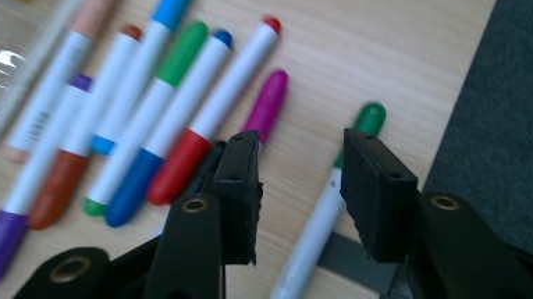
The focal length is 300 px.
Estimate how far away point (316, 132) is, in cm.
19.1
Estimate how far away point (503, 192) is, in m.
0.803
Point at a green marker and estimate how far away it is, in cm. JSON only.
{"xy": [183, 53], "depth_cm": 18.9}
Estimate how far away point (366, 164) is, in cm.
8.2
